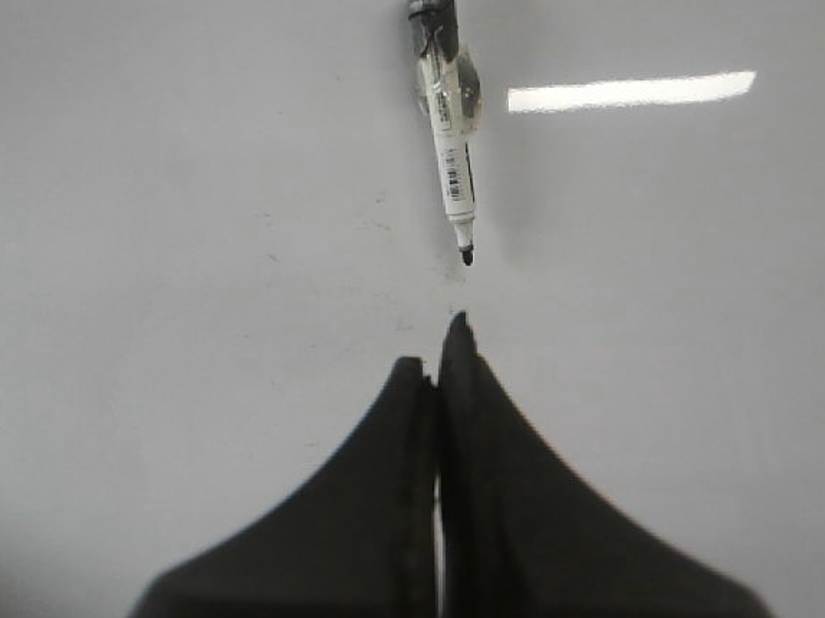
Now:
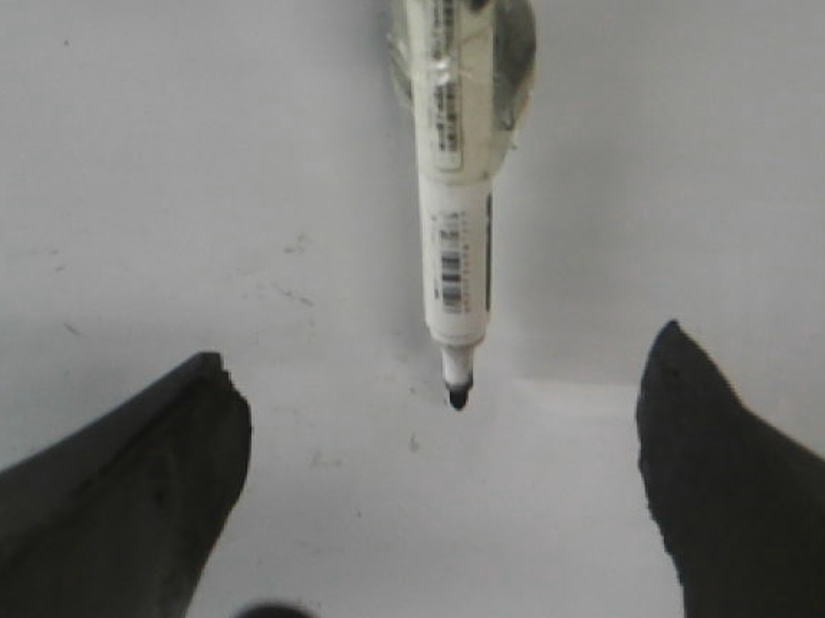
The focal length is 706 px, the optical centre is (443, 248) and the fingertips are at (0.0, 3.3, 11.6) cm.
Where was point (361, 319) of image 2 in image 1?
[416, 235]
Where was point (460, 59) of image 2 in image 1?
[445, 81]
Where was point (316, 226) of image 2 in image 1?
[390, 186]
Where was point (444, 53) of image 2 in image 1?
[438, 80]
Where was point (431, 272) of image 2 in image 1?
[444, 182]
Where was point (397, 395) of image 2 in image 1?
[438, 277]
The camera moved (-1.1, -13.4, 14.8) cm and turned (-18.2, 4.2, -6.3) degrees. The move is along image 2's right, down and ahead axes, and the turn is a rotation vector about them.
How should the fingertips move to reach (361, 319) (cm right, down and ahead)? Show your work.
In image 1: (416, 235)
Lens distortion: small
Without the rotation = (416, 235) rotated by (18.2, -4.2, 6.3) degrees = (375, -5)
Disparity in y = -5 - 319 = -324 px
Pixels from centre = -5 - 248 = -253 px
Depth = (focal length * move down - pixels from centre * move ahead) / disparity = (706 * (-13.4) - (-253) * 14.8) / (-324) = (-9460.4 - (-3744.4)) / (-324) = -5716 / (-324) = 17.6 cm
Right of the camera = (x - centre x) * depth / focal length = (361 - 443) * 17.6 / 706 = -2.0 cm
Down from the camera = (y - centre y) * depth / focal length = (319 - 248) * 17.6 / 706 = 1.8 cm
From the fingertips = (right, down, depth) - fingertips = (-2.0, 1.8, 17.6) - (0.0, 3.3, 11.6) = (-2.0, -1.5, 6.0) cm
Would closing now pinch that exact spot? no
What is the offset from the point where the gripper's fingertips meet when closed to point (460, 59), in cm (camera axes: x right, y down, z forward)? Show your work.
In image 1: (445, 81)
Lens distortion: small
Without the rotation = (445, 81) rotated by (18.2, -4.2, 6.3) degrees = (424, -186)
Disparity in y = -186 - 59 = -245 px
Pixels from centre = -186 - 248 = -434 px
Depth = (focal length * move down - pixels from centre * move ahead) / disparity = (706 * (-13.4) - (-434) * 14.8) / (-245) = (-9460.4 - (-6423.2)) / (-245) = -3037.2 / (-245) = 12.4 cm
Right of the camera = (x - centre x) * depth / focal length = (460 - 443) * 12.4 / 706 = 0.3 cm
Down from the camera = (y - centre y) * depth / focal length = (59 - 248) * 12.4 / 706 = -3.3 cm
From the fingertips = (right, down, depth) - fingertips = (0.3, -3.3, 12.4) - (0.0, 3.3, 11.6) = (0.3, -6.6, 0.8) cm
Would closing now pinch that exact spot? no
